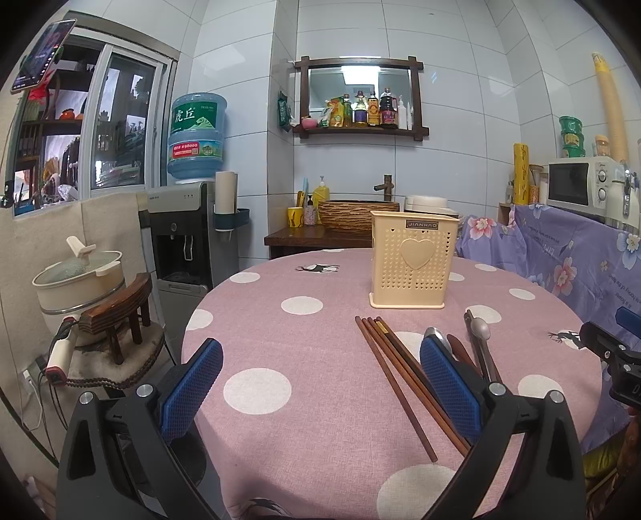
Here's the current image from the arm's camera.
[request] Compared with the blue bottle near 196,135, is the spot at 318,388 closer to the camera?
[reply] yes
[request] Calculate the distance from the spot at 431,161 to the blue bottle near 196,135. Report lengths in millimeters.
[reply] 1224 millimeters
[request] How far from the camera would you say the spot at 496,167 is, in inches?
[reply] 44.8 inches
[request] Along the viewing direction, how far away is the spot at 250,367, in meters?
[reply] 0.256 meters
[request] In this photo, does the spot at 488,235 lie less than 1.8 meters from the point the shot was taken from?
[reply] yes
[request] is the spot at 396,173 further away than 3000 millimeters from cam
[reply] no
